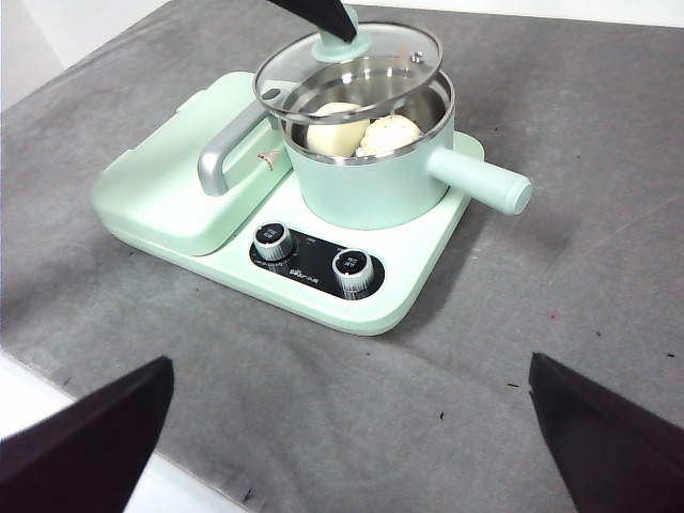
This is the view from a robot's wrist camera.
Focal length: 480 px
After a 20 cm push forward along its pointing axis, is the end effector still shy of the knob located at (x=274, y=243)? (yes/no)
Answer: yes
Would lining up on the knob located at (x=274, y=243) mean heading right? (yes/no)
Answer: no
